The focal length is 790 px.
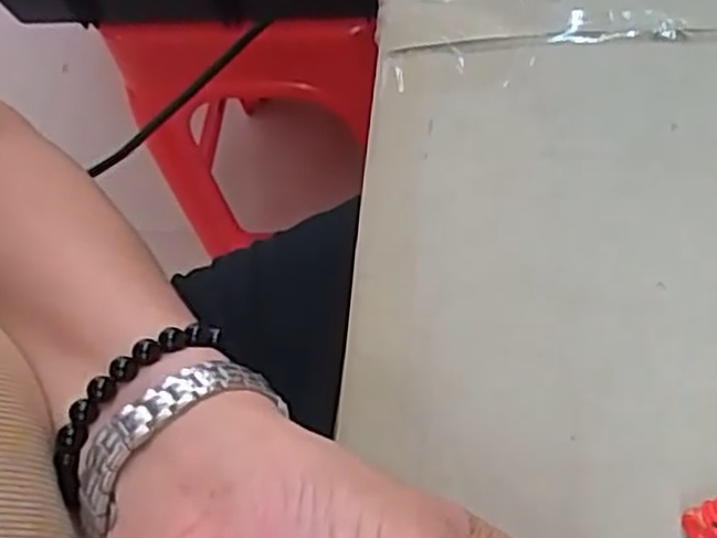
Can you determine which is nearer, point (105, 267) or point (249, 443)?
point (249, 443)

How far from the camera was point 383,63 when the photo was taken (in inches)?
13.56

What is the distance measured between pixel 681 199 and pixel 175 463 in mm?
191

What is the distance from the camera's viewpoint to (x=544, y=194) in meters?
0.296

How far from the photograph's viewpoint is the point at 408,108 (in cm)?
33.2

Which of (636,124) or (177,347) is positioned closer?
(177,347)

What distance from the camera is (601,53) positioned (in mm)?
314

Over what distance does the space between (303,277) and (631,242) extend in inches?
10.65

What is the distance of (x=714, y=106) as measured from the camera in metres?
0.291

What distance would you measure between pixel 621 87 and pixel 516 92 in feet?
0.141

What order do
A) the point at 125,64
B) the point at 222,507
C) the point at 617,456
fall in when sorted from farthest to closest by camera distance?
the point at 125,64, the point at 617,456, the point at 222,507

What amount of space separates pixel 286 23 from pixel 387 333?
472 millimetres

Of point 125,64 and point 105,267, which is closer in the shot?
point 105,267

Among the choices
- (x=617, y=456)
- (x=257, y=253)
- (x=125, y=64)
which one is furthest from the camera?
(x=125, y=64)

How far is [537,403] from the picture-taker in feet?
0.862

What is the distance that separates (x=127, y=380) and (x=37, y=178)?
11.7cm

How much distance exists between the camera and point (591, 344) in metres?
0.265

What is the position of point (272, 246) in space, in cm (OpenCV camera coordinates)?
(-5.0, -1.4, 50.6)

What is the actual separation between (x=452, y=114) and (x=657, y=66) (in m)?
0.086

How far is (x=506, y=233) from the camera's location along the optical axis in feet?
0.962

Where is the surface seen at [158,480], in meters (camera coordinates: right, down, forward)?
(-0.052, 0.057, 0.227)

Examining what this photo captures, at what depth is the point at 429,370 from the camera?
0.922 feet

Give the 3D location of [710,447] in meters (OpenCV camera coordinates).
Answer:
(0.114, 0.058, 0.241)
